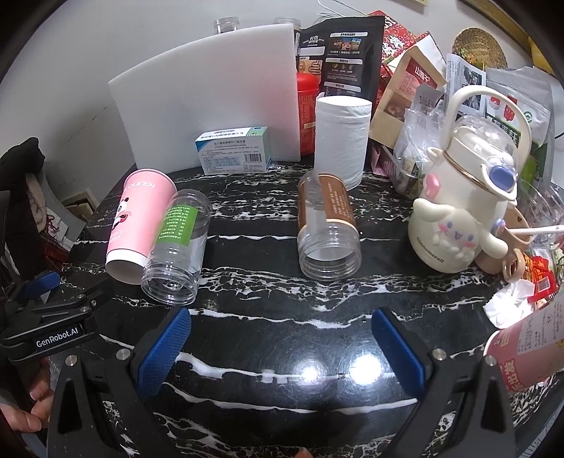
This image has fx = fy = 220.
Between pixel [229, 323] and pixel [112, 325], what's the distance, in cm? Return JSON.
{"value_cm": 15.6}
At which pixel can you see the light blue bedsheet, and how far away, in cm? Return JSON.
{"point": null, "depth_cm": null}
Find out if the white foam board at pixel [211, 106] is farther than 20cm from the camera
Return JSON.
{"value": true}
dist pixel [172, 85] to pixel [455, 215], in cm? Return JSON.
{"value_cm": 42.9}
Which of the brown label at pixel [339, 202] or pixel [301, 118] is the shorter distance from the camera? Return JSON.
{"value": "brown label at pixel [339, 202]"}
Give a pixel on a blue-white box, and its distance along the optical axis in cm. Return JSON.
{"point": [234, 155], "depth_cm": 33.4}
